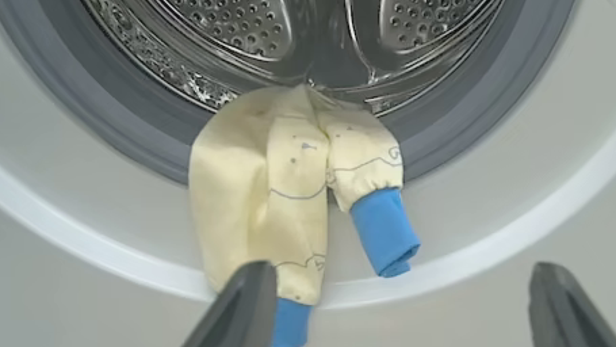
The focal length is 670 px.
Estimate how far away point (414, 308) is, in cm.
48.4
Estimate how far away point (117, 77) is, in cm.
41.9
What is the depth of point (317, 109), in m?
0.46
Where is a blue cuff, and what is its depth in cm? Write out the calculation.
Position in the image: (379, 212)
Endpoints: (371, 194), (403, 272)
Apparent size = sqrt((403 - 371)**2 + (272 - 194)**2) = 84 px
Physical size ~ 5.3 cm
Distance = focal length * physical size / apparent size = 670 * 5.3 / 84 = 42.3 cm
